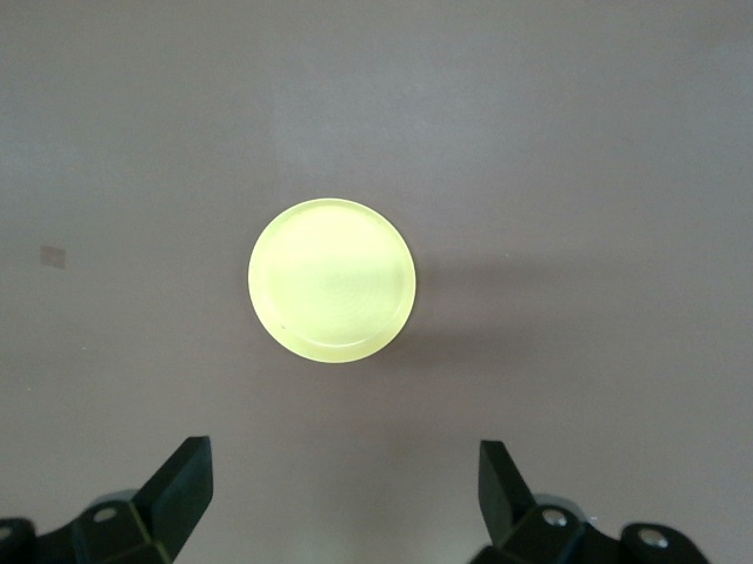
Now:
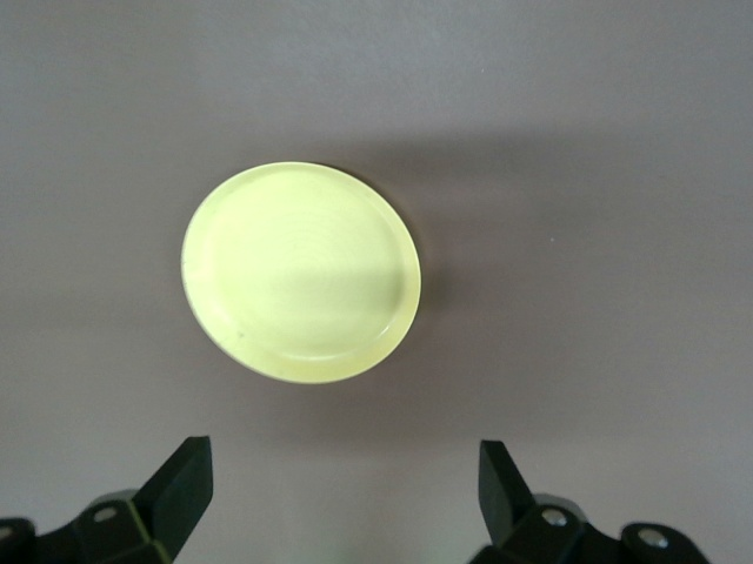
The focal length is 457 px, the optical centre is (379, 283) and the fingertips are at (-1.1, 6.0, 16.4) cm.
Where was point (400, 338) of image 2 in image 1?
[400, 326]
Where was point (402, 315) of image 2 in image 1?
[402, 309]
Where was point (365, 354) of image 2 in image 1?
[374, 340]
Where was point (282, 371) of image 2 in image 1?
[312, 354]
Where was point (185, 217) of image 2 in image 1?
[252, 238]
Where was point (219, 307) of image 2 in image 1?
[271, 303]
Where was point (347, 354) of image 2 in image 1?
[360, 342]
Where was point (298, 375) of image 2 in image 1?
[323, 357]
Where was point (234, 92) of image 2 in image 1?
[294, 155]
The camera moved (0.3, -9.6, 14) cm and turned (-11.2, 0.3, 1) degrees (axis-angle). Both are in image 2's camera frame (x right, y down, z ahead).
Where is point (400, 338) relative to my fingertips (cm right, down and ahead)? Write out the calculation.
Same point in image 1: (400, 326)
Lens distortion: small
Corrected for the turn = (400, 326) rotated by (11.2, -0.3, -1) degrees = (398, 236)
Shift in y = 236 - 338 = -102 px
Pixels from centre = 236 - 283 = -47 px
Depth = (focal length * move down - pixels from centre * move ahead) / shift = (457 * (-9.6) - (-47) * 14) / (-102) = (-4387.2 - (-658)) / (-102) = -3729.2 / (-102) = 36.6 cm
Right of the camera = (x - centre x) * depth / focal length = (400 - 379) * 36.6 / 457 = 1.7 cm
Down from the camera = (y - centre y) * depth / focal length = (338 - 283) * 36.6 / 457 = 4.4 cm
From the fingertips = (right, down, depth) - fingertips = (1.7, 4.4, 36.6) - (-1.1, 6.0, 16.4) = (2.8, -1.6, 20.2) cm
If I closed now, would that point be between the fingertips? no
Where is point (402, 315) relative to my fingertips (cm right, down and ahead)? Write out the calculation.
Same point in image 1: (402, 309)
Lens distortion: small
Corrected for the turn = (402, 309) rotated by (11.2, -0.3, -1) degrees = (399, 219)
Shift in y = 219 - 315 = -96 px
Pixels from centre = 219 - 283 = -64 px
Depth = (focal length * move down - pixels from centre * move ahead) / shift = (457 * (-9.6) - (-64) * 14) / (-96) = (-4387.2 - (-896)) / (-96) = -3491.2 / (-96) = 36.4 cm
Right of the camera = (x - centre x) * depth / focal length = (402 - 379) * 36.4 / 457 = 1.8 cm
Down from the camera = (y - centre y) * depth / focal length = (315 - 283) * 36.4 / 457 = 2.5 cm
From the fingertips = (right, down, depth) - fingertips = (1.8, 2.5, 36.4) - (-1.1, 6.0, 16.4) = (2.9, -3.5, 20.0) cm
If I closed now, would that point be between the fingertips? no
